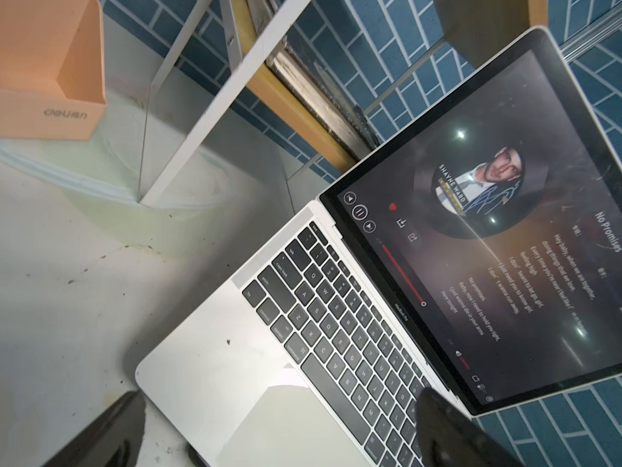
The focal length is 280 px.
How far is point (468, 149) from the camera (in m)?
0.242
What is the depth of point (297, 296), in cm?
25.5
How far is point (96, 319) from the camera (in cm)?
20.1
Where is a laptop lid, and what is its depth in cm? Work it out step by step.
Location: (494, 224)
Endpoints: (430, 108), (582, 383)
Size in the image = √((582 − 430)² + (383 − 108)²) = 314 px
True size ≈ 29.5 cm
Depth = focal length × true size / size in the image = 280 × 29.5 / 314 = 26.3 cm
